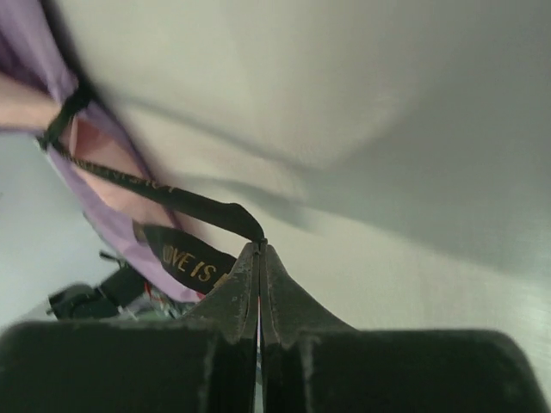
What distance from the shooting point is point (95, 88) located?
0.835 ft

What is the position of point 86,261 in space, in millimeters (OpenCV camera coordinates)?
(-456, 132, 878)

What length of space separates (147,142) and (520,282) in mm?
218

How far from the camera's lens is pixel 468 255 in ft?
0.361

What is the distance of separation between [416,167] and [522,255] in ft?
0.114

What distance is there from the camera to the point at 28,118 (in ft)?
0.821

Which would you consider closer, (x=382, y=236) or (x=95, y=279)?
(x=382, y=236)

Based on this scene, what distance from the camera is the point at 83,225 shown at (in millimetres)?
859

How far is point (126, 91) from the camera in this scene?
21.8cm

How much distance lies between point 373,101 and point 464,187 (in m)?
0.033

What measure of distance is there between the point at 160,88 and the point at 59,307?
1.632ft

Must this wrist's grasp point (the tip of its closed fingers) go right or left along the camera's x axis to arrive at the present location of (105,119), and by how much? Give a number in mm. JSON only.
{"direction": "left", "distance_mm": 116}

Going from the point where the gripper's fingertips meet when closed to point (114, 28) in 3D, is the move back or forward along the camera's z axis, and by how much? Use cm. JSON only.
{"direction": "forward", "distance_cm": 3.1}

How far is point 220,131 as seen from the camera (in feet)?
0.551

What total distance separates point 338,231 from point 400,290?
0.107 feet

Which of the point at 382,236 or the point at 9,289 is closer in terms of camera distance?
the point at 382,236

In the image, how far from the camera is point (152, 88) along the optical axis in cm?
19.1

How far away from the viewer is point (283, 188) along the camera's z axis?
0.159 metres

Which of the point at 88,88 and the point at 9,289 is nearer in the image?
the point at 88,88

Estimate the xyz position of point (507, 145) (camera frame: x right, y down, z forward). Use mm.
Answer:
(51, -13, 83)

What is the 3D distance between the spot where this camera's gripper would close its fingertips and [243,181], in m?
0.045

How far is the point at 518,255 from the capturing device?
98 millimetres

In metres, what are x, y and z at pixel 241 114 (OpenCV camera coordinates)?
(-0.014, -0.037, 0.149)

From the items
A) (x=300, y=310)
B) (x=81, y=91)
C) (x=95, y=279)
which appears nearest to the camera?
(x=300, y=310)

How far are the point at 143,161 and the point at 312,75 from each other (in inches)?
7.90

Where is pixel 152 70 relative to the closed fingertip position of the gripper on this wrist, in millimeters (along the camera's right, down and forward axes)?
(-54, -83, 30)

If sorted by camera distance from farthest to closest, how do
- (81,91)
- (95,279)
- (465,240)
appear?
(95,279)
(81,91)
(465,240)
